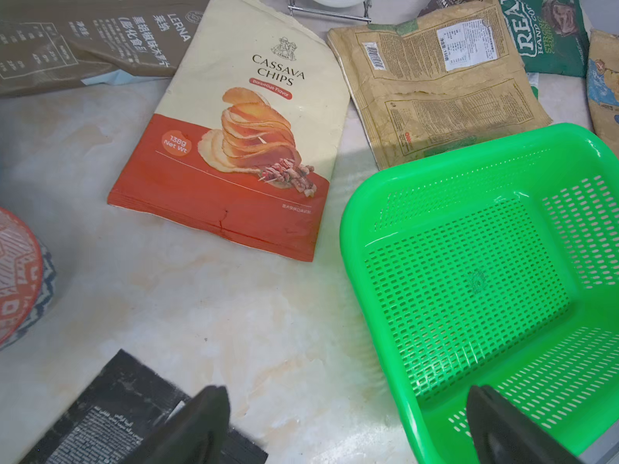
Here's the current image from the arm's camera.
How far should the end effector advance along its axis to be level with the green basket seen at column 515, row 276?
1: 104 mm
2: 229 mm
2: 229 mm

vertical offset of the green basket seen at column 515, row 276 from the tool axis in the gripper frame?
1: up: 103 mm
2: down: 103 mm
2: down: 103 mm

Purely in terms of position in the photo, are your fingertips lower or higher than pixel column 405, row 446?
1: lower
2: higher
2: higher

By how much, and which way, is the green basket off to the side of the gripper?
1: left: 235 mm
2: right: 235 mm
2: right: 235 mm

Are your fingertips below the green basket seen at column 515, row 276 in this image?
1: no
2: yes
2: yes

